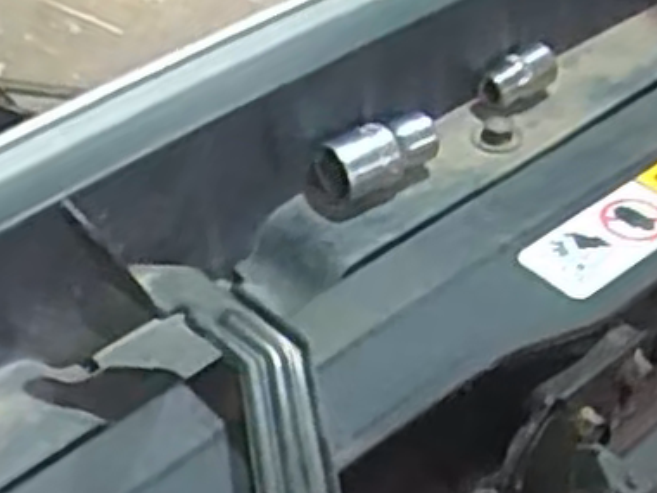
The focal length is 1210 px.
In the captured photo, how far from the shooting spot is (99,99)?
14.25 inches

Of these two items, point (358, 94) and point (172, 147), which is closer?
point (172, 147)

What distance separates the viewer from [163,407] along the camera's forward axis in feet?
1.084

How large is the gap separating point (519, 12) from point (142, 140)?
150 millimetres

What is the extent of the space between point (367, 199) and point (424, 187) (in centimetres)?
2.1

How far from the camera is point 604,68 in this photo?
1.491 feet

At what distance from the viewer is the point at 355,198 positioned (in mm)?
396

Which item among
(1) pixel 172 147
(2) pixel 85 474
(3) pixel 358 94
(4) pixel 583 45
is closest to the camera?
(2) pixel 85 474

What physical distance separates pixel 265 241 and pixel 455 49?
94 millimetres

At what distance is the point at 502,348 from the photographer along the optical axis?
0.337 meters

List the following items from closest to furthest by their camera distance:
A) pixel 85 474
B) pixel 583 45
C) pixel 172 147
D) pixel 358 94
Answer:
1. pixel 85 474
2. pixel 172 147
3. pixel 358 94
4. pixel 583 45

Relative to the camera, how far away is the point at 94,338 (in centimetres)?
36.7

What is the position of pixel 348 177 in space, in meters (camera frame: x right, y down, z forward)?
(0.006, -0.022, 0.393)

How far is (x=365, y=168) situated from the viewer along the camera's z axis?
39.4cm

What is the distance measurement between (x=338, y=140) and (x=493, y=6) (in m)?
0.076

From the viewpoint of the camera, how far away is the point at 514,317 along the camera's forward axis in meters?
0.346

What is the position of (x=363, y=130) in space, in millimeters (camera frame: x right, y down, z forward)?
(11, -38, 396)

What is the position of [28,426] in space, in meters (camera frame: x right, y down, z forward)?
(-0.084, 0.050, 0.336)

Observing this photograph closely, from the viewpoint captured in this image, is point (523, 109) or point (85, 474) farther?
point (523, 109)

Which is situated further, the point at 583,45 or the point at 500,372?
the point at 583,45

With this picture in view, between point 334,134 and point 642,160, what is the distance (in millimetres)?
101

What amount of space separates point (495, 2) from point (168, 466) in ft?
0.664

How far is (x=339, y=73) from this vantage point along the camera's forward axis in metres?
0.396
